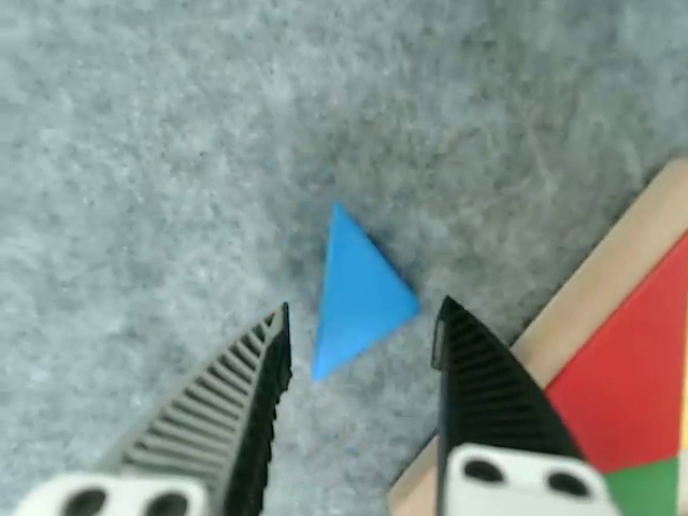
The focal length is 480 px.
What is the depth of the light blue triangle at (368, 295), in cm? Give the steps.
True size ≈ 2.5 cm
Edge pixels: (322, 290), (417, 302)
Size in pixels = sqrt((417 - 322)^2 + (302 - 290)^2) = 96 px
Depth = focal length * true size / size in pixels = 480 * 2.5 / 96 = 12.5 cm
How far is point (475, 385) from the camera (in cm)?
9.5
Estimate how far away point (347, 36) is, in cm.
10.7
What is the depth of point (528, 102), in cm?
11.3
